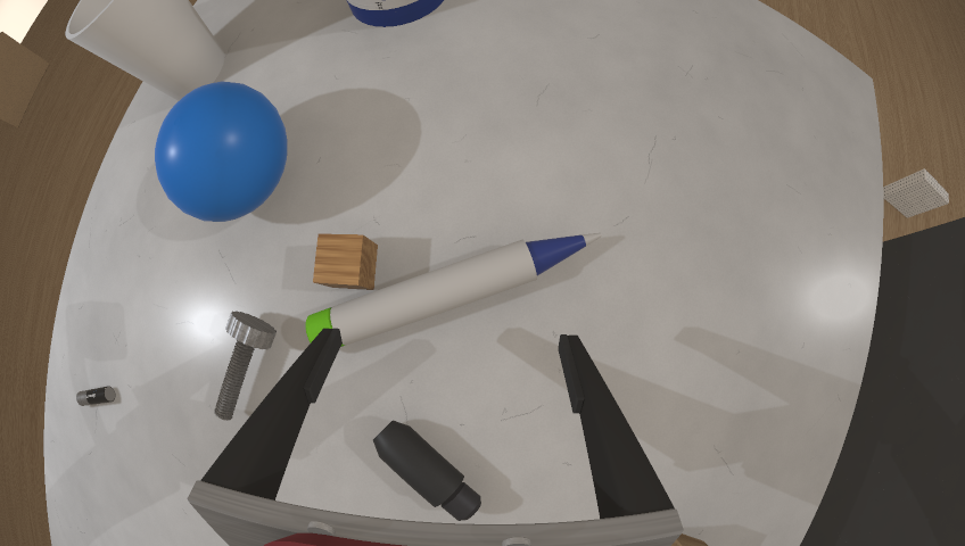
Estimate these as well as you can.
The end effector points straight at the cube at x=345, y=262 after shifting two inches to the left and zero inches up.
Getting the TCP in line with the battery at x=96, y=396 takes nine inches to the left and three inches down.
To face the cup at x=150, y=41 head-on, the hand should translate seven inches to the left and five inches up.
